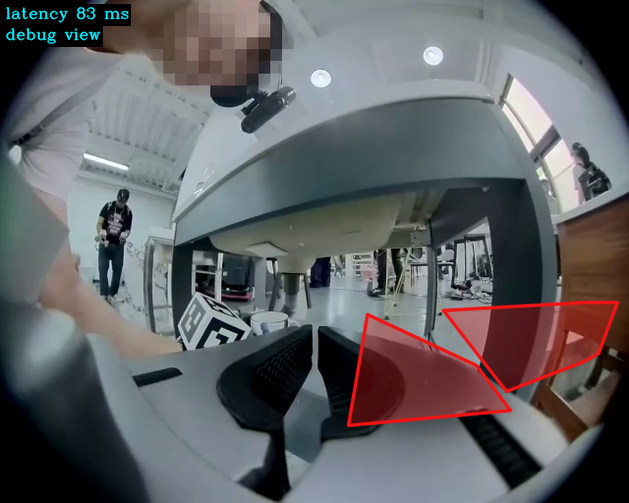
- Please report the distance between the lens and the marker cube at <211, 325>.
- 15.9 cm.
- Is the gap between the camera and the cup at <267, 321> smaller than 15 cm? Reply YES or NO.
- NO.
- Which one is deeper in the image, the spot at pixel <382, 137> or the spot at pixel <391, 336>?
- The spot at pixel <391, 336>.
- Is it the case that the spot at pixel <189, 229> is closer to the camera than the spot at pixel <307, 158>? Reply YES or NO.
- NO.
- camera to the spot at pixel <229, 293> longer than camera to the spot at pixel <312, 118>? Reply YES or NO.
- YES.
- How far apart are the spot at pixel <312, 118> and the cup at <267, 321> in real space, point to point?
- 31.4 cm.
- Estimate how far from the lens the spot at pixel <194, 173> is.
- 123.9 cm.
